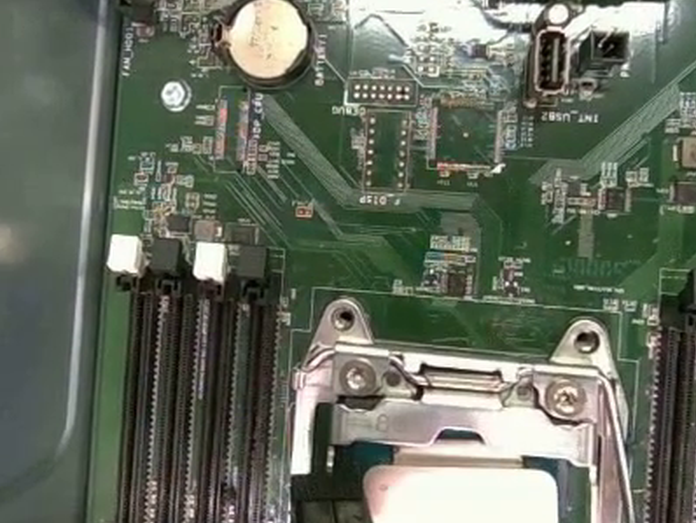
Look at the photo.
Input: From where this photo was taken, how far away is the round silver battery at <268, 37>? A rough figure will do.
Output: 0.16 m.
Input: What distance separates the round silver battery at <268, 37> from the point at <686, 333>? A rough figure will do.
Output: 0.11 m.
Input: What is the distance between the camera and the point at <495, 65>? A rough figure will do.
Output: 0.16 m.
Input: Distance between the point at <268, 247> and the point at <249, 392> please
A rough figure will do.
Output: 0.04 m.
Input: The point at <240, 495> and the point at <242, 151>: distance? A rough figure will do.
Output: 0.08 m.
Input: Please tell me the depth of the point at <268, 247> as seen from the camera. A rough figure will do.
Output: 0.17 m.
Input: the depth at the point at <242, 151>? A rough figure will do.
Output: 0.17 m.
Input: Estimate how far from the lens the point at <686, 333> is. A rough figure will do.
Output: 0.15 m.
